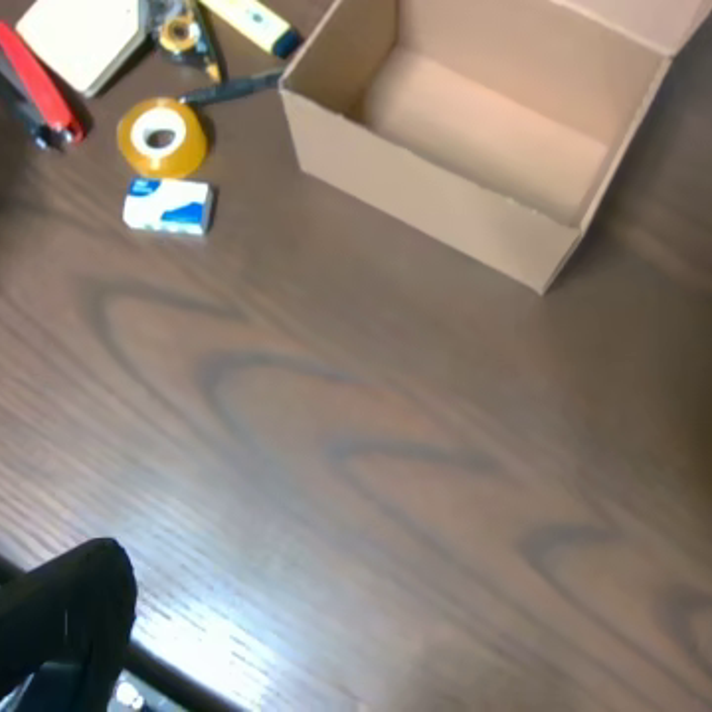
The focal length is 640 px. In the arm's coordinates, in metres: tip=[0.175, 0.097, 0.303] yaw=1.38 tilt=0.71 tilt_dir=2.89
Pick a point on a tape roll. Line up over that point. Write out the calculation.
Tape roll: pixel (161, 129)
Spot straight below the gripper: (402, 552)
Gap right in the picture: about -0.175 m
Gap up in the picture: about 0.280 m
Picture right, in the arm's axes = (cos(yaw), sin(yaw)) = (cos(1.38), sin(1.38)) = (0.190, 0.982)
Picture up, in the arm's axes = (-sin(yaw), cos(yaw)) = (-0.982, 0.190)
Move = gap right * picture right + gap up * picture up = -0.175 * (0.190, 0.982) + 0.280 * (-0.982, 0.190) = (-0.308, -0.119) m
Goal = tip + move = (0.175, 0.097) + (-0.308, -0.119) = (-0.133, -0.022) m
Length of the move = sqrt((-0.308)^2 + (-0.119)^2) = 0.330 m
Lined up before the move (within 0.02 m)? 0.330 >= 0.02, so no
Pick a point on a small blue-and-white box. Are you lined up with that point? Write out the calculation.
Small blue-and-white box: pixel (169, 204)
Spot straight below the gripper: (402, 552)
Gap right in the picture: about -0.162 m
Gap up in the picture: about 0.220 m
Picture right, in the arm's axes = (cos(yaw), sin(yaw)) = (cos(1.38), sin(1.38)) = (0.190, 0.982)
Picture up, in the arm's axes = (-sin(yaw), cos(yaw)) = (-0.982, 0.190)
Move = gap right * picture right + gap up * picture up = -0.162 * (0.190, 0.982) + 0.220 * (-0.982, 0.190) = (-0.247, -0.117) m
Goal = tip + move = (0.175, 0.097) + (-0.247, -0.117) = (-0.072, -0.020) m
Length of the move = sqrt((-0.247)^2 + (-0.117)^2) = 0.273 m
Lined up (within 0.02 m)? 0.273 >= 0.02, so no
